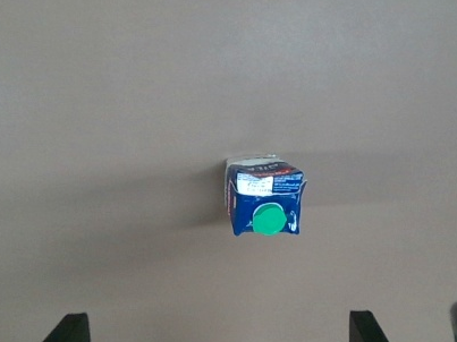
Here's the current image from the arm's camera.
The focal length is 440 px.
Question: Is the green screw cap on the gripper's line, within 3 cm?
Answer: No.

Question: How far must you still advance to be level with the green screw cap? [cm] Answer in a sentence.
Answer: The green screw cap lies ahead of the gripper tips, along the gripper axis, by 27.0 cm.

